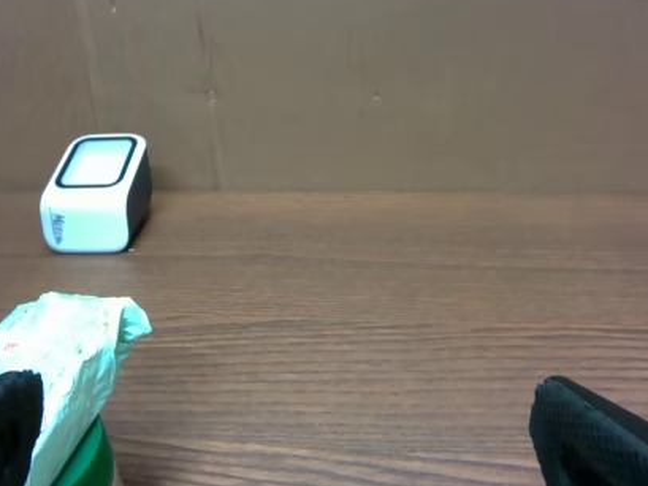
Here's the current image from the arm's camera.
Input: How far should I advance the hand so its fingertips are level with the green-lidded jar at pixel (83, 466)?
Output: 0.069 metres
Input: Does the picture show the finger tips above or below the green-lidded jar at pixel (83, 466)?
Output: above
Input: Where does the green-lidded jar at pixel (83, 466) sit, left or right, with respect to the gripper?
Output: left
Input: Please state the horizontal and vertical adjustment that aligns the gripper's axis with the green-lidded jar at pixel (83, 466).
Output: 0.081 metres to the left, then 0.104 metres down
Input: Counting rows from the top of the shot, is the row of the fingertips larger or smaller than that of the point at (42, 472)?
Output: smaller
